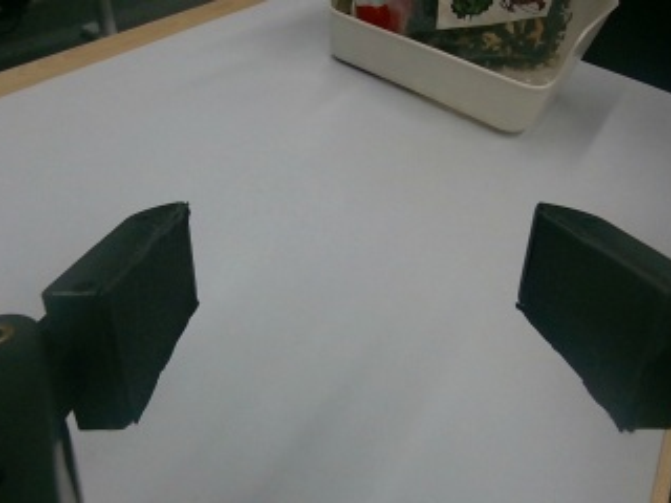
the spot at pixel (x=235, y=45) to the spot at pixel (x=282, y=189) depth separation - 140 millimeters
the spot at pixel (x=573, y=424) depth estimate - 235 millimeters
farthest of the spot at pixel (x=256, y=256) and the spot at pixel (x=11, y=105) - the spot at pixel (x=11, y=105)
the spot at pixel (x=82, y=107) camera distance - 365 millimeters
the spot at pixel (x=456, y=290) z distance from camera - 284 millimeters
